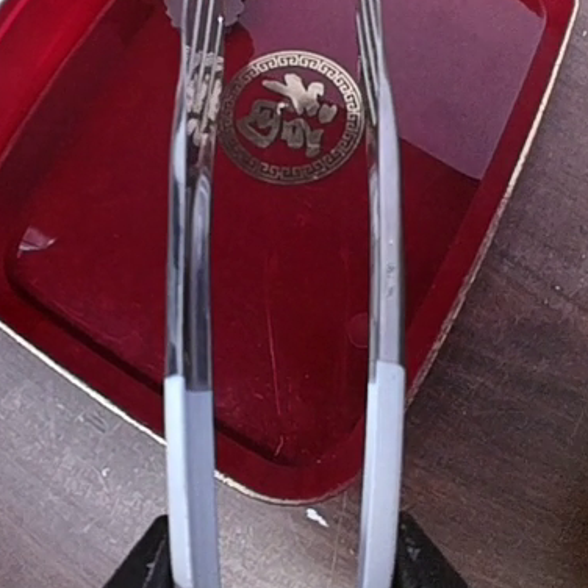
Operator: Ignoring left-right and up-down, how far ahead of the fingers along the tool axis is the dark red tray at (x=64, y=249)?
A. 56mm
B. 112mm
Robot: B. 112mm
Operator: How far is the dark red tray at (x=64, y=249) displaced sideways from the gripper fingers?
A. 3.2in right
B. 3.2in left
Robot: B. 3.2in left
